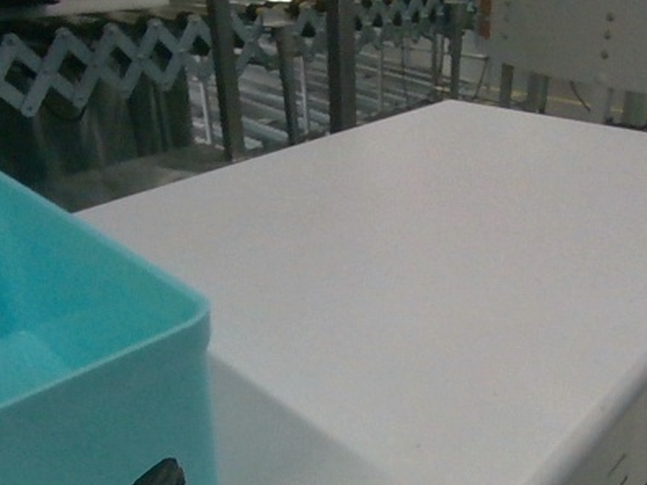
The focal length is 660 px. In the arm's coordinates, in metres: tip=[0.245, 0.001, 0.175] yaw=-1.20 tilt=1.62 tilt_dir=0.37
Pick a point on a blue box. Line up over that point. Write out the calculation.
Blue box: at (38, 358)
Going straight down, the gripper lands: below the image
Error right in the image ≈ -0.223 m
Error up in the image ≈ 0.251 m
Image right, in the arm's axes = (cos(yaw), sin(yaw)) = (cos(-1.20), sin(-1.20)) = (0.362, -0.932)
Image up, in the arm's axes = (-sin(yaw), cos(yaw)) = (0.932, 0.362)
Move = error right * image right + error up * image up = -0.223 * (0.362, -0.932) + 0.251 * (0.932, 0.362) = (0.153, 0.299) m
Goal = tip + move = (0.245, 0.001) + (0.153, 0.299) = (0.398, 0.300) m
Length of the move = sqrt(0.153^2 + 0.299^2) = 0.336 m
Lined up before the move (within 0.02 m)? 0.336 >= 0.02, so no
